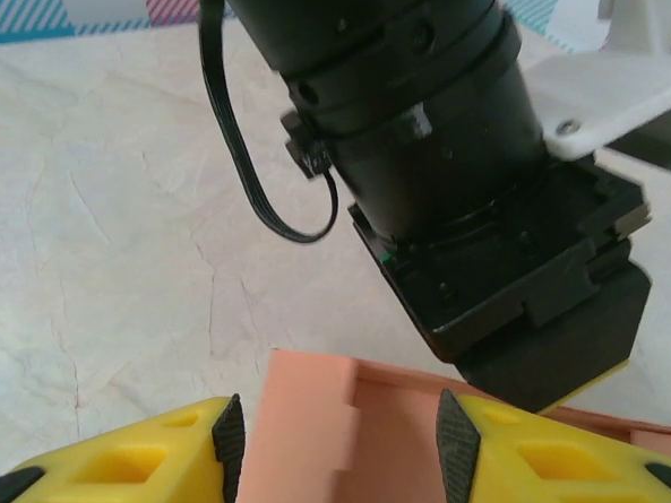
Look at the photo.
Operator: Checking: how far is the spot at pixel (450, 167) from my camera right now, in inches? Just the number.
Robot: 4.2
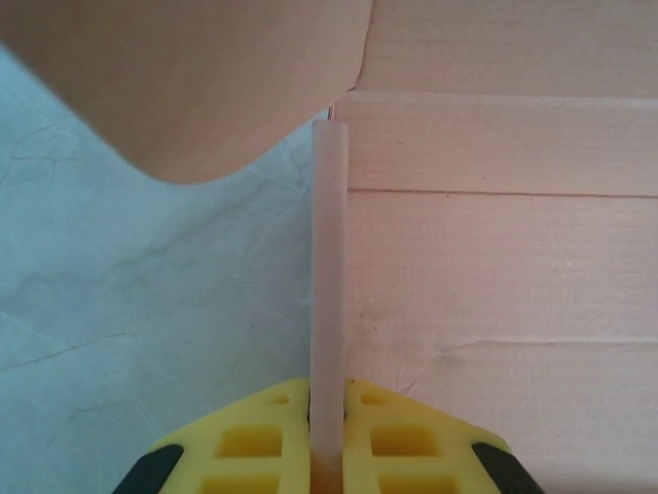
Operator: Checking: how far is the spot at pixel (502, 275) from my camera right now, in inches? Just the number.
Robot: 4.6
